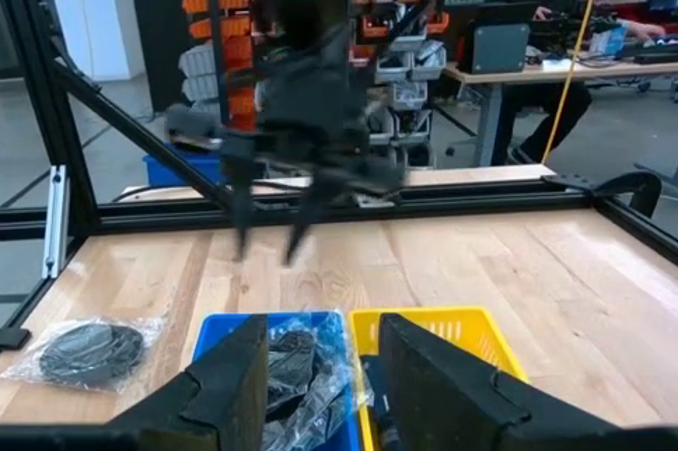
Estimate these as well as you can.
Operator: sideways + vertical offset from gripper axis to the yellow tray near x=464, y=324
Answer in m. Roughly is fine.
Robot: right: 0.14 m / down: 0.13 m
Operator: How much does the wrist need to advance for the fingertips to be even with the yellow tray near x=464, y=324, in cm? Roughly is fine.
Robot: approx. 23 cm
